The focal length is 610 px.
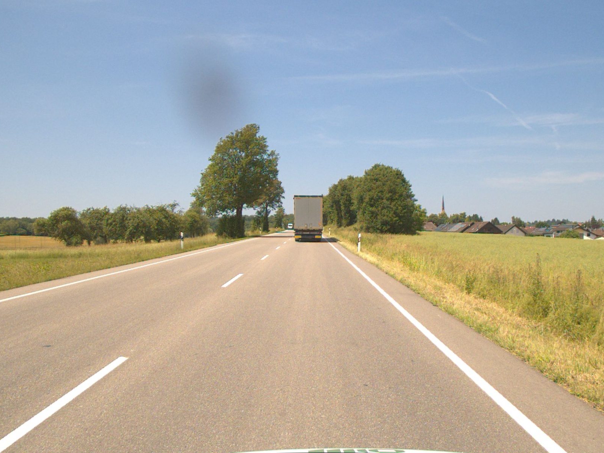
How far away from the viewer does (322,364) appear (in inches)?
267

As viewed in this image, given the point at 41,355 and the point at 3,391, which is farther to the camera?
the point at 41,355

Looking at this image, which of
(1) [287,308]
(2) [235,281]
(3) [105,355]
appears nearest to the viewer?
(3) [105,355]

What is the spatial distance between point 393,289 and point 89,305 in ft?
22.9

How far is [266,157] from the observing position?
79.4 m

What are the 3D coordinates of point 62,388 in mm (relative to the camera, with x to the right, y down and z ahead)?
(-2226, 1432, 5759)

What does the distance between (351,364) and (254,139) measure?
69802 millimetres

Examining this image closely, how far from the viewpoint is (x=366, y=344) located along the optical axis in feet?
26.1

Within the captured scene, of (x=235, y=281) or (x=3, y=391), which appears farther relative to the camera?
(x=235, y=281)

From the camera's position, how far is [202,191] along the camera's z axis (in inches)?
2945

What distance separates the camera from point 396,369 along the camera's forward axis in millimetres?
6546

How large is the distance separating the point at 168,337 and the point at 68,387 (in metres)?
2.61

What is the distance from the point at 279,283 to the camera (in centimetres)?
1617

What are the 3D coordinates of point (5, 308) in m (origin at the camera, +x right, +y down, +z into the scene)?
(-5.31, 1.40, 11.14)

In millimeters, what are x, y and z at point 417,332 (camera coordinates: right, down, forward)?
(1692, 1482, 8896)

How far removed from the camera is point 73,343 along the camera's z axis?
7.90 metres

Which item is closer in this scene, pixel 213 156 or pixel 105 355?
pixel 105 355

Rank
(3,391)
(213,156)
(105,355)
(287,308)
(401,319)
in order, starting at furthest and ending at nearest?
(213,156) > (287,308) > (401,319) > (105,355) > (3,391)

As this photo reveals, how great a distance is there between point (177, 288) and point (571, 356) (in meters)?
9.72

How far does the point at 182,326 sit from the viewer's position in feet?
30.7

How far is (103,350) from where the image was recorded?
24.8 feet

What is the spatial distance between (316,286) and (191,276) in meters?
4.67

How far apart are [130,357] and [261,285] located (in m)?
8.44
